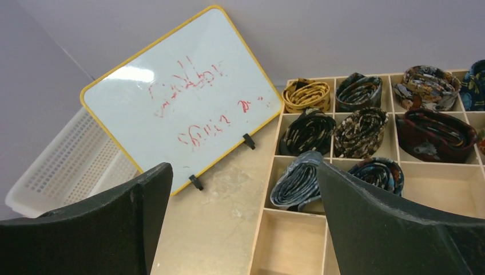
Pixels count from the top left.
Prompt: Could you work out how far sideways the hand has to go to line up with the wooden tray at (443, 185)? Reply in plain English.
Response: 33.2 centimeters right, more or less.

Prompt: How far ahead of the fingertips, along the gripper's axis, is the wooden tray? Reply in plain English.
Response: About 11.8 centimeters along the axis.

